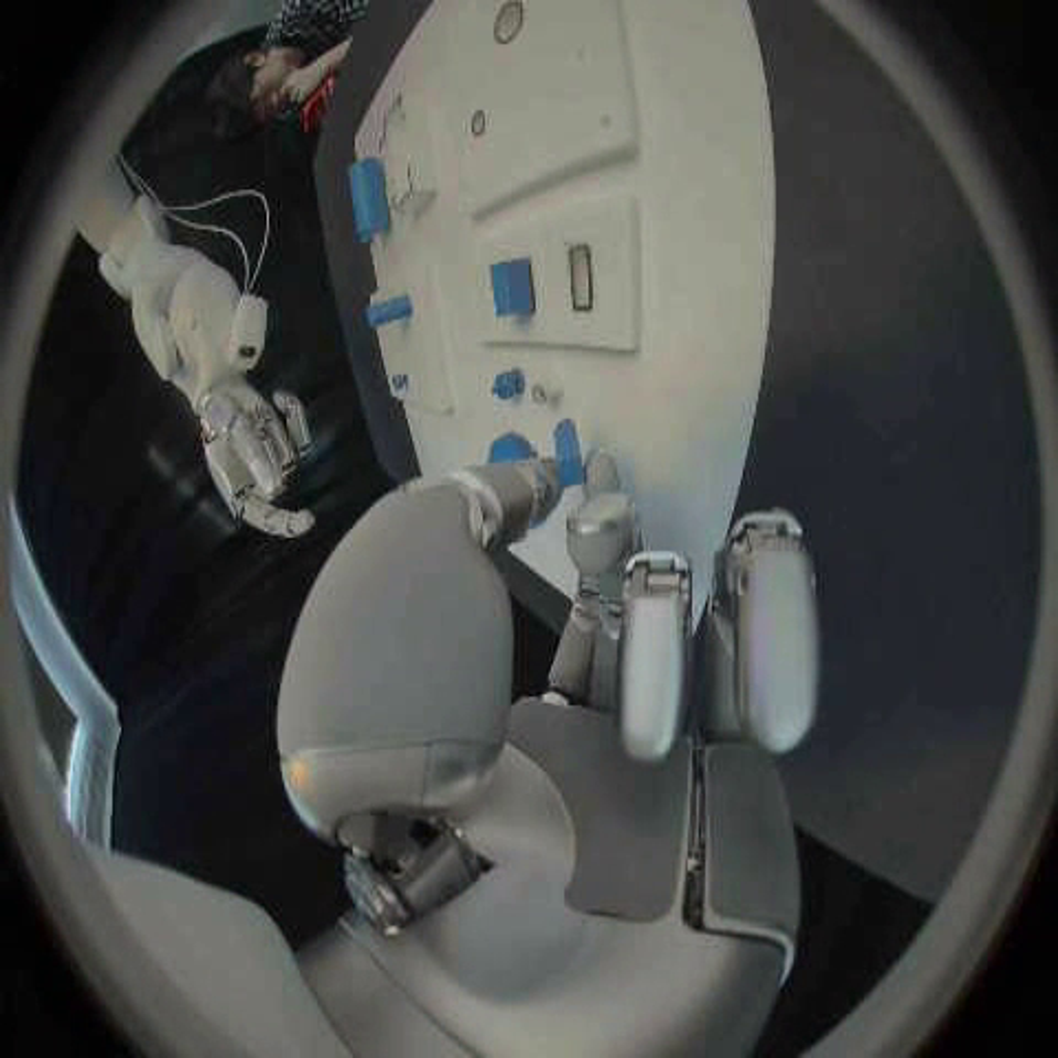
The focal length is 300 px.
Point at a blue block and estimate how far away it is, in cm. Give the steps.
Position in the image: (512, 281)
Opposite edges: (510, 261), (516, 314)
Size in pixels = sqrt((516 - 510)**2 + (314 - 261)**2) = 53 px
Real size ~ 2.3 cm
Depth = focal length * real size / size in pixels = 300 * 2.3 / 53 = 13.0 cm
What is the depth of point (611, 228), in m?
0.108
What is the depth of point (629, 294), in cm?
11.9
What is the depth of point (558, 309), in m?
0.146
